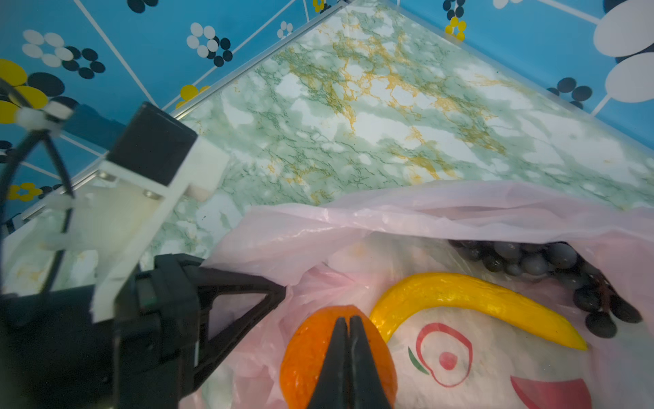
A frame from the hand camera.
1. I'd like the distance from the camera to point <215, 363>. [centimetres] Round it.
It's 14 cm away.
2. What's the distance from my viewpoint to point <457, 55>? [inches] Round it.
14 in or so.
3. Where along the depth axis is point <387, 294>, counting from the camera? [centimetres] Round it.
It's roughly 21 cm from the lens.
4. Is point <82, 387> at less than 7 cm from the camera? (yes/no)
no
